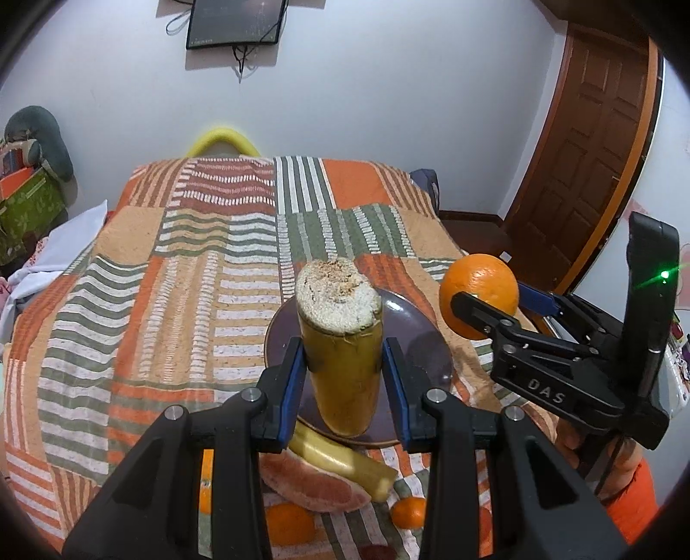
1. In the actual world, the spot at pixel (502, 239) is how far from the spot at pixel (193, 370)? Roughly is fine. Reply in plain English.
roughly 85 inches
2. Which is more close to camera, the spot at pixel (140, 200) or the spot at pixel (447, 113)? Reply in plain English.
The spot at pixel (140, 200) is nearer the lens.
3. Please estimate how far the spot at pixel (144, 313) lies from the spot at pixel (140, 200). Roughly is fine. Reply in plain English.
Best guess: 9 inches.
